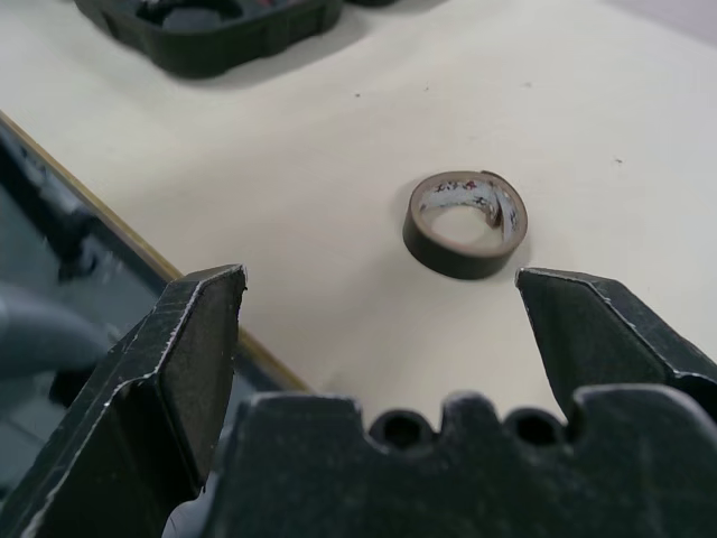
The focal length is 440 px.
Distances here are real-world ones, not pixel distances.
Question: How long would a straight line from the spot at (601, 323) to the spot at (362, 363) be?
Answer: 0.097 meters

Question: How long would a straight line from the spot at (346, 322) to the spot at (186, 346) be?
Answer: 0.105 meters

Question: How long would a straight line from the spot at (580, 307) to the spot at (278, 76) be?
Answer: 0.231 meters

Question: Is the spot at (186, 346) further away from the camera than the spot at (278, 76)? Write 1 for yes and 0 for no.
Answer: 0

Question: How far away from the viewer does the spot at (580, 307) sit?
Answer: 0.078 meters

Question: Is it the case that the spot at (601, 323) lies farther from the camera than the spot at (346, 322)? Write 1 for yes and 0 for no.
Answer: 0

